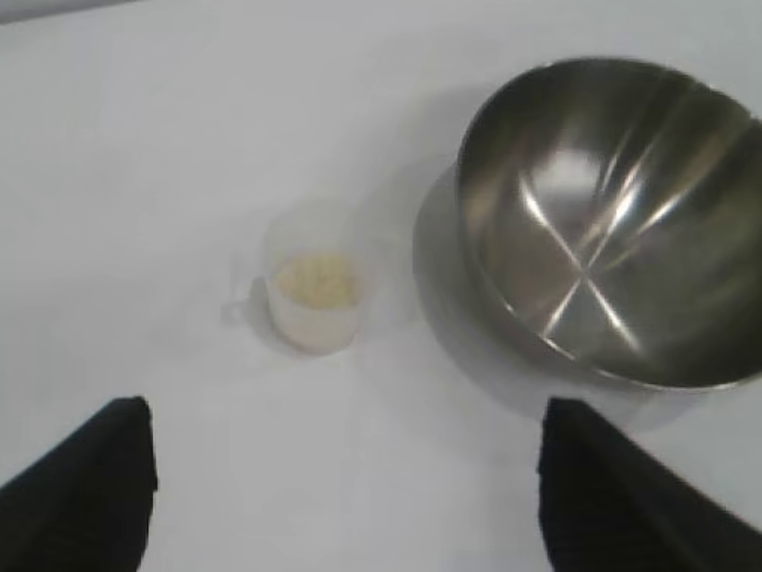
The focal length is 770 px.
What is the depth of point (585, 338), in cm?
49.2
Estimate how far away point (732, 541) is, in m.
0.082
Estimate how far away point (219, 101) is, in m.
0.555
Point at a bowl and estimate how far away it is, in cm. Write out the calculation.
Position in the image: (642, 221)
Opposite edges: (639, 62), (639, 383)
Size in the image = 383 - 62 = 321 px
True size ≈ 19.8 cm
Depth = focal length × true size / size in the image = 770 × 19.8 / 321 = 47.5 cm
